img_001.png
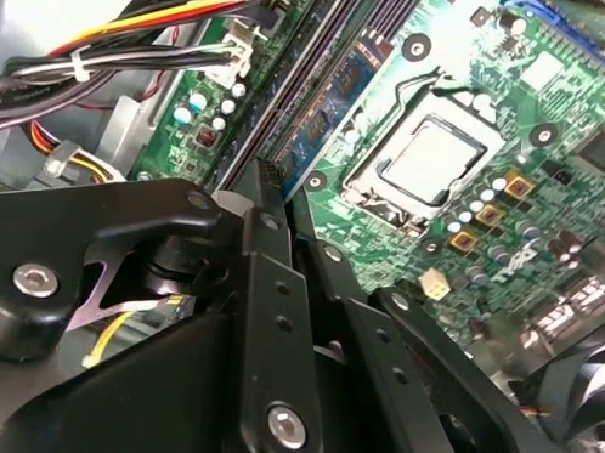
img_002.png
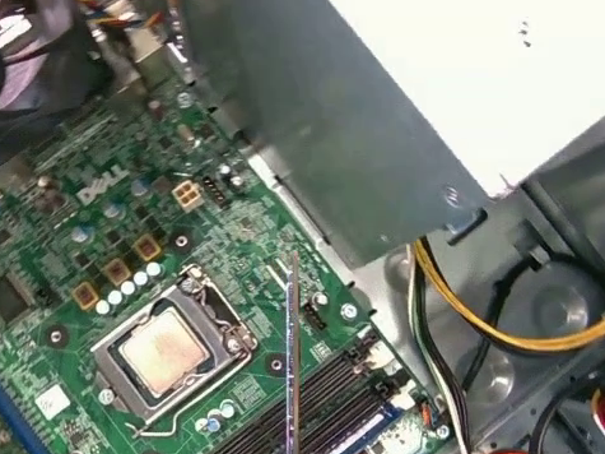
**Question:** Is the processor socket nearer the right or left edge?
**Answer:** Left.

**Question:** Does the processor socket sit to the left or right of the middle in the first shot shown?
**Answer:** Right.

